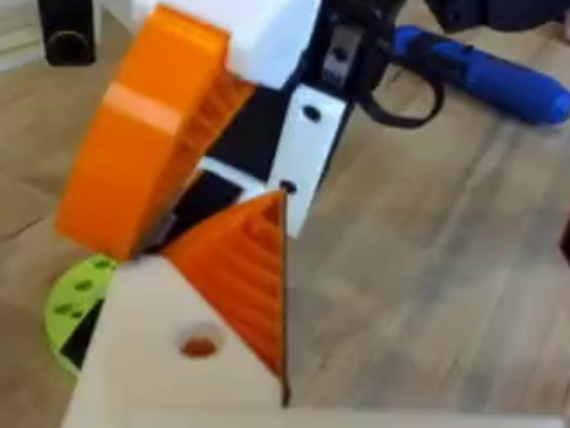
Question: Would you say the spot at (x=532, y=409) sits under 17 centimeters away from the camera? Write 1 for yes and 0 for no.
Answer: 0

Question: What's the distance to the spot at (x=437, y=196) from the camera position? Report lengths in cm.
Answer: Around 51 centimeters.

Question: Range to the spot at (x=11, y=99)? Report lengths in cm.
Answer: Around 55 centimeters.

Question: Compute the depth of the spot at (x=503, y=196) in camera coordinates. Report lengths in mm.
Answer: Around 525 millimeters.

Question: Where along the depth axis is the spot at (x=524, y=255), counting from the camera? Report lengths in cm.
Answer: Around 47 centimeters.

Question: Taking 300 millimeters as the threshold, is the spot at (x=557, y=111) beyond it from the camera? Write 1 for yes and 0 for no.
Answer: 1

